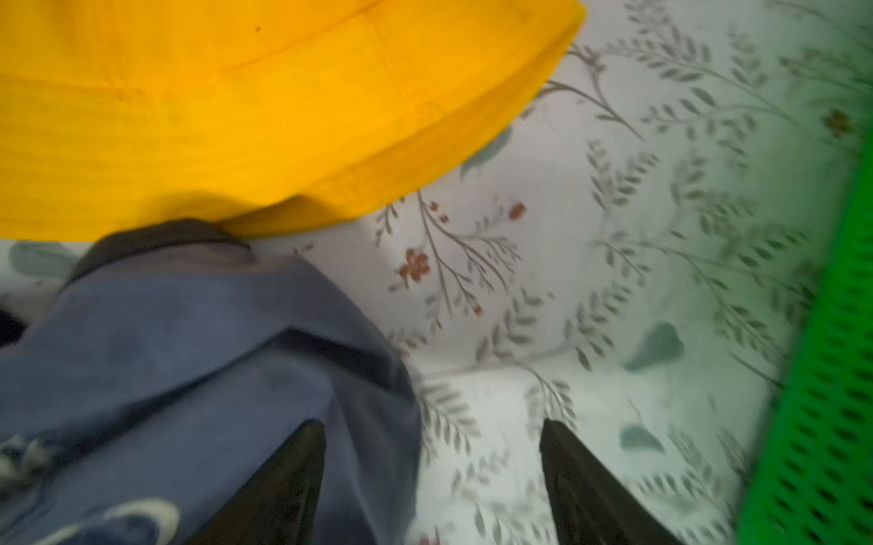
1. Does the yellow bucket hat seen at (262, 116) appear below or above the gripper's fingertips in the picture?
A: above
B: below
A
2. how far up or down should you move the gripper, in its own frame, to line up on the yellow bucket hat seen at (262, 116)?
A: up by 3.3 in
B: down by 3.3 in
A
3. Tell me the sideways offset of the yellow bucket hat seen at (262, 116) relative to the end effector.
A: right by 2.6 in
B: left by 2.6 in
B
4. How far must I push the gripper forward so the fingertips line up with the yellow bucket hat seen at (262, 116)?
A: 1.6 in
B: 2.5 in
B
